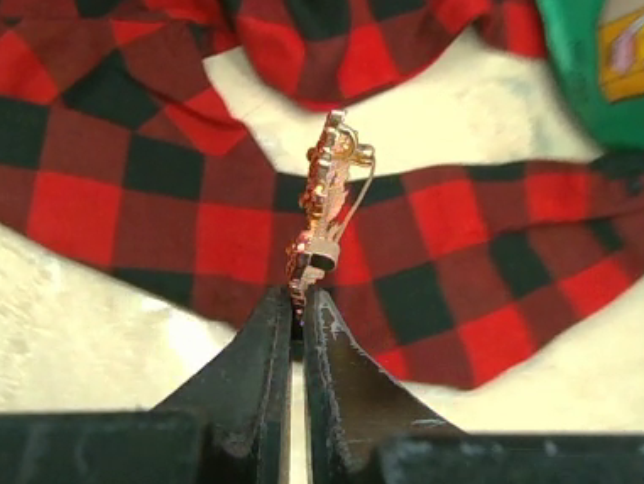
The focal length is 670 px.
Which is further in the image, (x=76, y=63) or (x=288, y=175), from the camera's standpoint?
(x=288, y=175)

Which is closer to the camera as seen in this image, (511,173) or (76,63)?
(76,63)

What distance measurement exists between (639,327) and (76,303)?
32.9 centimetres

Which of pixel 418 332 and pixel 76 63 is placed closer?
pixel 76 63

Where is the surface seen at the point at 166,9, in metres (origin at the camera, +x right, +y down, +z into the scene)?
(-0.078, -0.116, 0.327)

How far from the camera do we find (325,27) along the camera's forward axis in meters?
0.356

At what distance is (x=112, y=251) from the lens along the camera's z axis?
1.012 feet

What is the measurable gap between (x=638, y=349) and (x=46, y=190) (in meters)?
0.350

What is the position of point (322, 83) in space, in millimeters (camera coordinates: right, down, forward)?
(0, -86, 358)

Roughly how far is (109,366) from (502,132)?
265mm

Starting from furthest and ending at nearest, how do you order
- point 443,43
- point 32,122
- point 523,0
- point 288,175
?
1. point 523,0
2. point 443,43
3. point 288,175
4. point 32,122

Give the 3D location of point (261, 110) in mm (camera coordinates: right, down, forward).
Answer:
(-33, -71, 359)

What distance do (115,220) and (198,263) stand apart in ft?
0.144

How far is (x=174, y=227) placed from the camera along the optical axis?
32.3cm

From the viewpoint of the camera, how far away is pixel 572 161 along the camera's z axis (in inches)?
15.17

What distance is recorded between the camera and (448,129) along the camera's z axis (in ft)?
1.303

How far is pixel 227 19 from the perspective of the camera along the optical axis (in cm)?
34.3

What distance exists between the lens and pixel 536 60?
1.404 ft

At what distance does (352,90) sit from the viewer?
0.375 metres

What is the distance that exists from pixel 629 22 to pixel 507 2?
81 mm

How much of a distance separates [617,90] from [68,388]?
0.334 metres

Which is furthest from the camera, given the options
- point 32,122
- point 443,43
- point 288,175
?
point 443,43

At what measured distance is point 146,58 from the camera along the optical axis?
0.325m
